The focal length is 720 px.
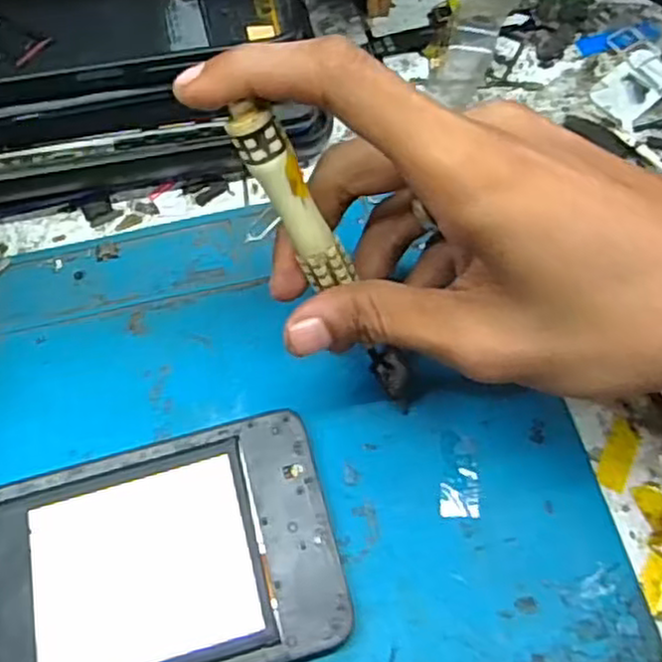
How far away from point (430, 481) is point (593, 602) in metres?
0.06

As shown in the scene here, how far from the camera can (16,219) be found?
11.78 inches

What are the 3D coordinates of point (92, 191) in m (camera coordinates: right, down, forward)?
(-0.101, -0.060, 0.301)

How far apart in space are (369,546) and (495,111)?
14.4cm

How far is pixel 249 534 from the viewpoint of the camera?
241mm

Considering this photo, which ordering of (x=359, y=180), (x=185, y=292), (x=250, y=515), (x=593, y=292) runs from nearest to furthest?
(x=593, y=292) < (x=359, y=180) < (x=250, y=515) < (x=185, y=292)

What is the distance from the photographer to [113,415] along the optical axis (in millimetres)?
264

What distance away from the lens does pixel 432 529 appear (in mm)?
248

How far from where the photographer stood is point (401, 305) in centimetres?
19.9

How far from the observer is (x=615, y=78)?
0.31 meters

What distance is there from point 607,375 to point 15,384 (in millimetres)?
205

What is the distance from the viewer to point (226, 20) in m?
0.25

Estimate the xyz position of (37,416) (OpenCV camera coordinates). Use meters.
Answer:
(-0.106, 0.030, 0.265)

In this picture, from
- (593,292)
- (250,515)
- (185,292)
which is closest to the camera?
(593,292)

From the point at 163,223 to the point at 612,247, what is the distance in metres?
0.19

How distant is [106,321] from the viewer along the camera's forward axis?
0.910ft

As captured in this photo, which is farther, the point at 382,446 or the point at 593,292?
the point at 382,446

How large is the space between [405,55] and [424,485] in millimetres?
194

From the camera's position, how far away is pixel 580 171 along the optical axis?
16.8 cm

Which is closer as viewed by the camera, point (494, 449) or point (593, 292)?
point (593, 292)

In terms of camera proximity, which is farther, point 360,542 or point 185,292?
point 185,292

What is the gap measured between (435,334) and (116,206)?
0.17m

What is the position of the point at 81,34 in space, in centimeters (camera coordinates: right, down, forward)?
(-8.9, -10.6, 24.5)
